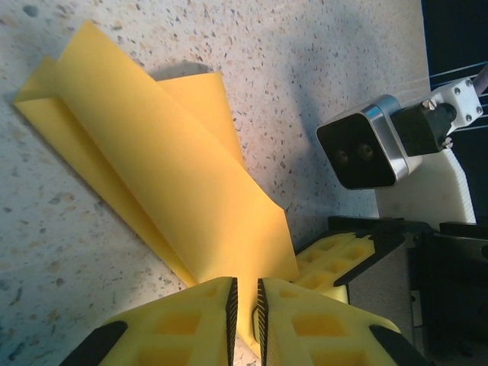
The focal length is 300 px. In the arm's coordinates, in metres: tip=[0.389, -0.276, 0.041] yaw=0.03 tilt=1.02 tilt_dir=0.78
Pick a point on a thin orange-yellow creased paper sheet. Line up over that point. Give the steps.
Thin orange-yellow creased paper sheet: pixel (212, 236)
Where the gripper would land: (190, 280)
Offset right in the picture ≈ 0.001 m
Offset up in the picture ≈ 0.017 m
Picture right, in the arm's axes = (cos(yaw), sin(yaw)) = (cos(0.03), sin(0.03)) = (1.000, 0.030)
Picture up, in the arm's axes = (-sin(yaw), cos(yaw)) = (-0.030, 1.000)
Move = offset right × picture right + offset up × picture up = 0.001 × (1.000, 0.030) + 0.017 × (-0.030, 1.000) = (0.000, 0.017) m
Target = tip + move = (0.389, -0.276) + (0.000, 0.017) = (0.389, -0.259) m
Length of the move = √(0.000² + 0.017²) = 0.017 m
Lined up before moving (within 0.02 m)? 0.017 < 0.02, so yes
